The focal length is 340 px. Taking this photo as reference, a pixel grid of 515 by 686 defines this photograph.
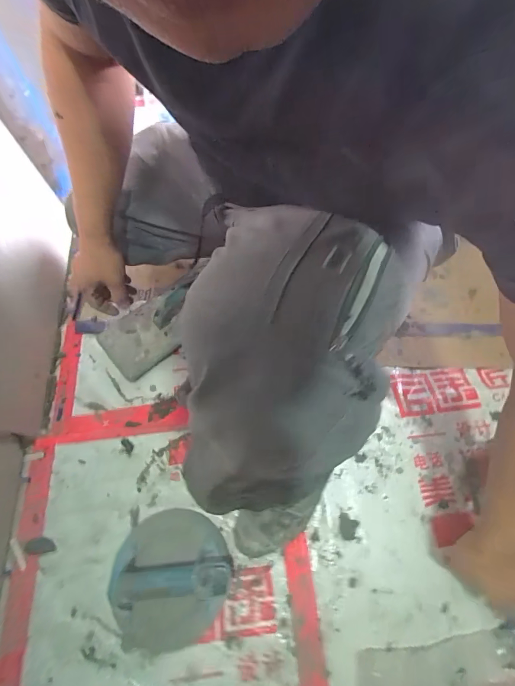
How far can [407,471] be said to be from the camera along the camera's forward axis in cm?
64.1

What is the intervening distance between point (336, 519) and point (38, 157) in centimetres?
101.2

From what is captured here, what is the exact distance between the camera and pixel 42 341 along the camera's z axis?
0.763 metres

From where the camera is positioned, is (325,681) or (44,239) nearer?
(325,681)

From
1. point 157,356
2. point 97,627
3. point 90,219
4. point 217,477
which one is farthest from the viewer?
point 157,356

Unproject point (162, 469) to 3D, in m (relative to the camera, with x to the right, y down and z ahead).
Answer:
(-0.178, 0.238, 0.665)

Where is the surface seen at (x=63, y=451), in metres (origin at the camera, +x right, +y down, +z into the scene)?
(-0.379, 0.212, 0.694)

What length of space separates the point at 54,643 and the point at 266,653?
0.338 meters

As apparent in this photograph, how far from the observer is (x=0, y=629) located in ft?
1.889

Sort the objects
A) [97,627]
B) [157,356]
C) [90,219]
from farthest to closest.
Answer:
[157,356], [97,627], [90,219]

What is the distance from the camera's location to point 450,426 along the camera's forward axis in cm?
67.0

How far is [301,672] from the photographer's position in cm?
54.2

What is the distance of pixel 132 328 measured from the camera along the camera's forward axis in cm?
79.1

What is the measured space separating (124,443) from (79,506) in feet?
0.419

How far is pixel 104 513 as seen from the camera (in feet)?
2.103

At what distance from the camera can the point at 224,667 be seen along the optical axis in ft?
1.810

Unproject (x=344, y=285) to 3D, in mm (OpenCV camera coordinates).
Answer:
(52, -34, 199)

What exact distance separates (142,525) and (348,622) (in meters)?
0.376

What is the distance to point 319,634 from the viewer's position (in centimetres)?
55.7

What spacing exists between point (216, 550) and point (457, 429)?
0.501 m

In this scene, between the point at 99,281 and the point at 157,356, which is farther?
the point at 157,356

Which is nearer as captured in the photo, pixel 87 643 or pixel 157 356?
pixel 87 643

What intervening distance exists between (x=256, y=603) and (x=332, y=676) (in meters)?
0.149
